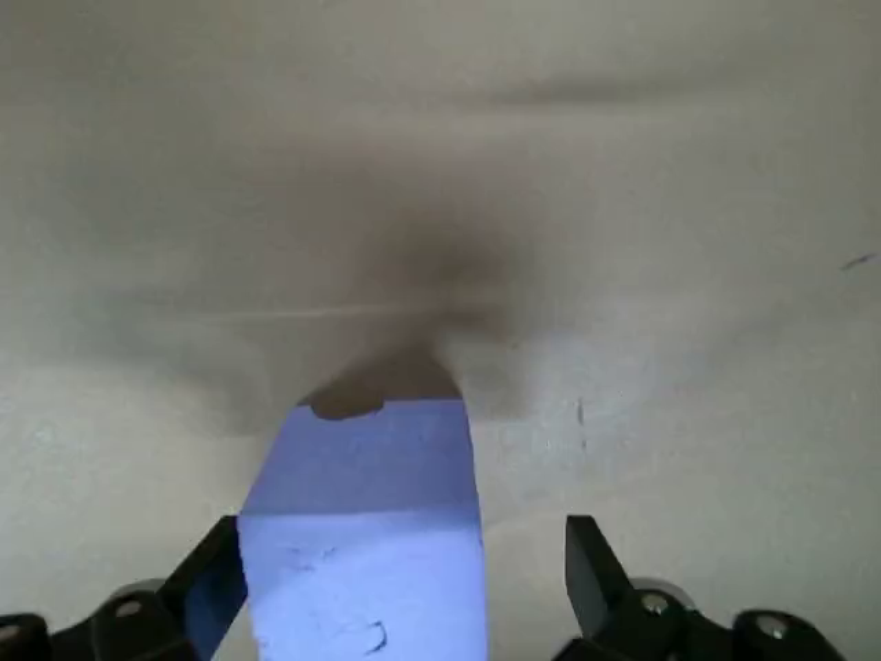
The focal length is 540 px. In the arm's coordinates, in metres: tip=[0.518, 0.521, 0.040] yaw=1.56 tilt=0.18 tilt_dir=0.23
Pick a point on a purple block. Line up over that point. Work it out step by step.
Purple block: pixel (365, 537)
Spot straight below the gripper: (413, 519)
Error right in the picture: about -0.010 m
Error up in the picture: about 0.017 m (measured parallel to the ground, though from here the point appears below the landing spot)
Picture right, in the arm's axes = (cos(yaw), sin(yaw)) = (cos(1.56), sin(1.56)) = (0.011, 1.000)
Picture up, in the arm's axes = (-sin(yaw), cos(yaw)) = (-1.000, 0.011)
Move = error right * picture right + error up * picture up = -0.010 * (0.011, 1.000) + 0.017 * (-1.000, 0.011) = (-0.017, -0.010) m
Target = tip + move = (0.518, 0.521) + (-0.017, -0.010) = (0.501, 0.511) m
Length of the move = sqrt((-0.017)^2 + (-0.010)^2) = 0.01972 m
Lined up before moving (within 0.02 m)? 0.01972 < 0.02, so yes
